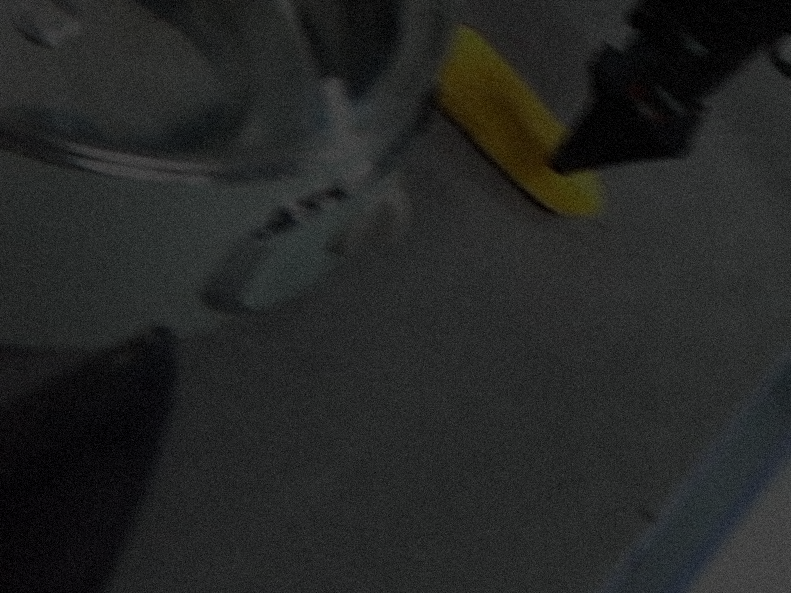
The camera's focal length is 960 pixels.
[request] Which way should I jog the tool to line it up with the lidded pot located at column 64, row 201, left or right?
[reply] left
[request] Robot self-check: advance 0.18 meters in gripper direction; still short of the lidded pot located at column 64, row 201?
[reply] nope
